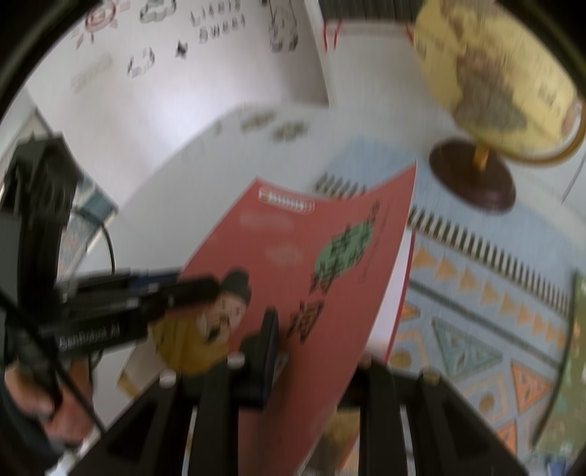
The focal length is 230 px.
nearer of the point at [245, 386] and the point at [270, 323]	the point at [245, 386]
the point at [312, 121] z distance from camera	35.8 cm
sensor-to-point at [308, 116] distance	37.3 cm
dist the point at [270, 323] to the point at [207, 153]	41.3 cm
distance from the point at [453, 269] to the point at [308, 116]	36.8 cm
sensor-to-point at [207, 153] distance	39.4 cm
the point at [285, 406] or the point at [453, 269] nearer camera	the point at [285, 406]
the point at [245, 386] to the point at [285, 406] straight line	2.7 cm
